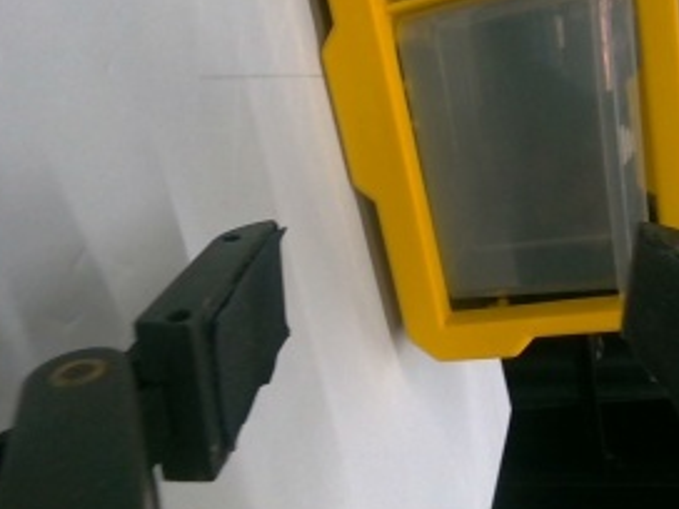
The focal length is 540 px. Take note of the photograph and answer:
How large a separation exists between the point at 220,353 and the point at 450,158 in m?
0.15

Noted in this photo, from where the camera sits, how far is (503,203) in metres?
0.20

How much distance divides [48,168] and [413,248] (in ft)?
0.44

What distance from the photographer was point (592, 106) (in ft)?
0.57

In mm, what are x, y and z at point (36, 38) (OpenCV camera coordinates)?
(-51, -37, 99)

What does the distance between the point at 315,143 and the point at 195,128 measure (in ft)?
0.20

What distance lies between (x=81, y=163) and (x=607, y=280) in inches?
6.80

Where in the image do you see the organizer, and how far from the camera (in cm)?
(383, 170), 20.2 cm

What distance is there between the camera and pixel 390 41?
19.4 centimetres

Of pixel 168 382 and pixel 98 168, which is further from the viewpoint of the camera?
pixel 98 168

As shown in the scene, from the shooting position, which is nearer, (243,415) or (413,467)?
(243,415)

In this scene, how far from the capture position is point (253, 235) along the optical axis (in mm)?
94

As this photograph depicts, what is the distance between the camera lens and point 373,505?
0.647 ft

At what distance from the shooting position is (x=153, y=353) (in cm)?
6.9

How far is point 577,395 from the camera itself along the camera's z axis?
1184 millimetres

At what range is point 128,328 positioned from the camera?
11.0cm

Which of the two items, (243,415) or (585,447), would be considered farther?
(585,447)

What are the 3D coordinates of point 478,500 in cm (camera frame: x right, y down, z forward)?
(8.5, 15.1, 32.6)
